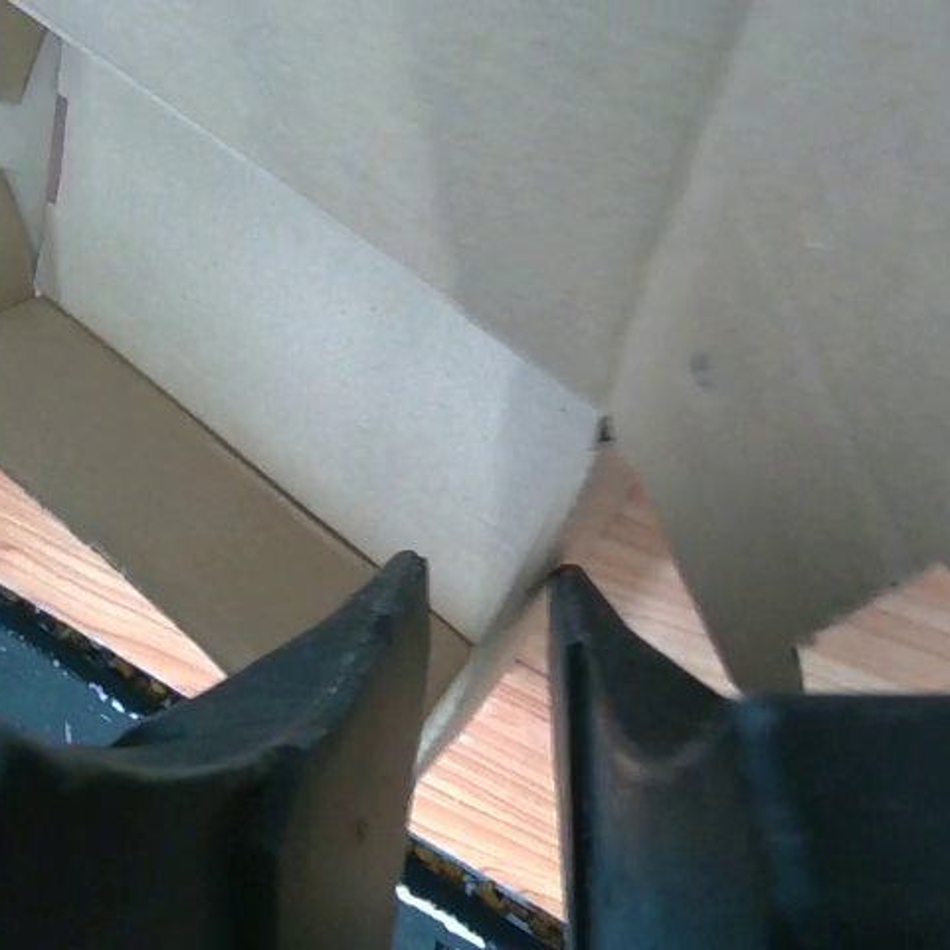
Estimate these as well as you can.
TCP lateral offset to the box near (327,272): Left 4.0 centimetres
sensor-to-box near (327,272) distance: 20.1 centimetres
